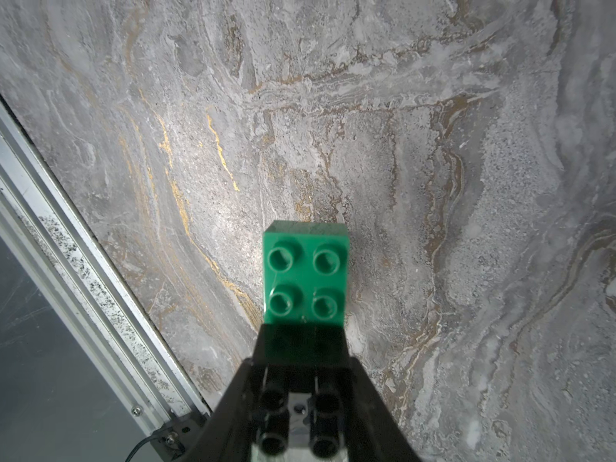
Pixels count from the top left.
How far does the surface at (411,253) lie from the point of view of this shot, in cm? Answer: I'd estimate 22.8 centimeters.
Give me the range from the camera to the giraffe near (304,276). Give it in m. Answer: Depth: 0.095 meters.
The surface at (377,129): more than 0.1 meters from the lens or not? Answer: yes
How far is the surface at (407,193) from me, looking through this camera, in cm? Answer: It's roughly 21.6 centimeters from the lens.
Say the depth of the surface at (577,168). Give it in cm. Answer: Depth: 20.1 centimeters.
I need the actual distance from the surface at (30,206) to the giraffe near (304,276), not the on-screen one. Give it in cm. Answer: Around 31.0 centimeters, point to point.
